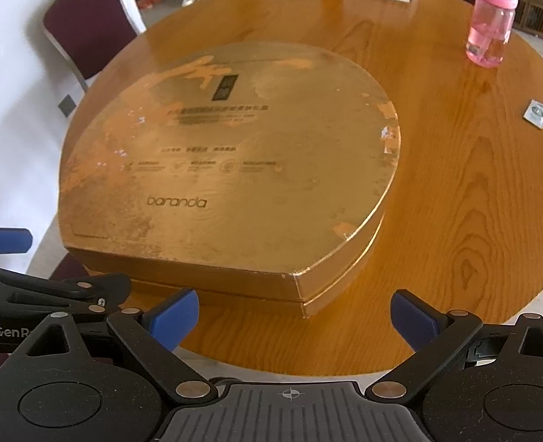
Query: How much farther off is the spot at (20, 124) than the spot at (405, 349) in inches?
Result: 34.6
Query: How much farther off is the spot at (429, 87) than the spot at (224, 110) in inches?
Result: 4.8
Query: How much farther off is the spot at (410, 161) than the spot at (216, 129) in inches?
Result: 2.8
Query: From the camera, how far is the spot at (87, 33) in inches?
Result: 45.0
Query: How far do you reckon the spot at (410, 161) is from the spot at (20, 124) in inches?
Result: 62.6
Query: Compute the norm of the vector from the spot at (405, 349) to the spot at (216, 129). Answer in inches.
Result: 11.1
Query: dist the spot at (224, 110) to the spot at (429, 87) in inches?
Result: 13.2
